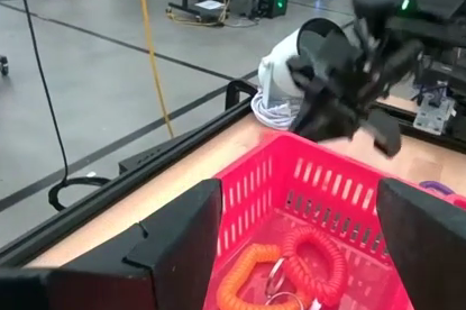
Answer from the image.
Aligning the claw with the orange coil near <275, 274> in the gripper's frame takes 0.6 cm left and 8.7 cm down.
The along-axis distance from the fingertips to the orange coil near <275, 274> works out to 6.1 cm.
